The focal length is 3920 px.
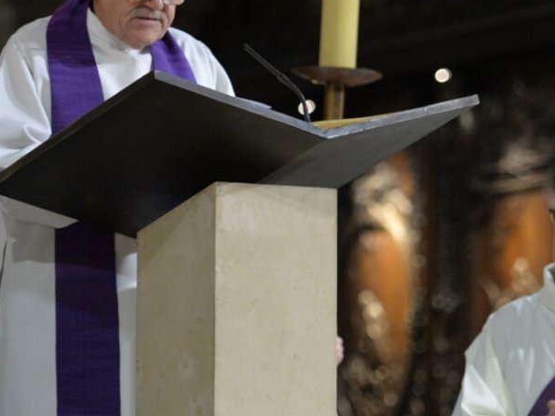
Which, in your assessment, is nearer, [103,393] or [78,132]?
[78,132]

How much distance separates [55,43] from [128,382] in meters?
0.70

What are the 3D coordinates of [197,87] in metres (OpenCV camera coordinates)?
(-0.12, -0.19, 6.11)

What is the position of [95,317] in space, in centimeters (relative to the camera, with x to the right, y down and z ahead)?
(-35, 21, 758)

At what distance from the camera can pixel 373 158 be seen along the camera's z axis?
6.91 meters

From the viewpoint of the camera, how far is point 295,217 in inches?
258

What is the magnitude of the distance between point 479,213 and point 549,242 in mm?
1218

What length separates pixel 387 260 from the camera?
24.7m

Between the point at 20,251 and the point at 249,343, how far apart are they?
50.1 inches

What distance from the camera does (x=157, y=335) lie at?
22.0 feet

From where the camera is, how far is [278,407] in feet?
21.1

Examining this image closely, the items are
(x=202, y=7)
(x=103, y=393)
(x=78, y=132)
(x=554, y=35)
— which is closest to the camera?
(x=78, y=132)

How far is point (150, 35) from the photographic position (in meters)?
7.72

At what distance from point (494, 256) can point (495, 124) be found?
822 millimetres

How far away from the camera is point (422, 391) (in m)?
23.9

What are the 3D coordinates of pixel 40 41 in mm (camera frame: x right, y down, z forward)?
(-469, -330, 7787)

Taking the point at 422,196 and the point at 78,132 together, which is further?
the point at 422,196

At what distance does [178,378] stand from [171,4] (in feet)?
4.18

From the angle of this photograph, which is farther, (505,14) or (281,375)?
(505,14)

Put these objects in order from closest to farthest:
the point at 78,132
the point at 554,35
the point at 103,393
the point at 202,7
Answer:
the point at 78,132, the point at 103,393, the point at 554,35, the point at 202,7

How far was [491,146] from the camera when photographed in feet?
77.3

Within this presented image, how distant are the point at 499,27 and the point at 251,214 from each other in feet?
54.4

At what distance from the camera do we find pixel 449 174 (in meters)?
24.1
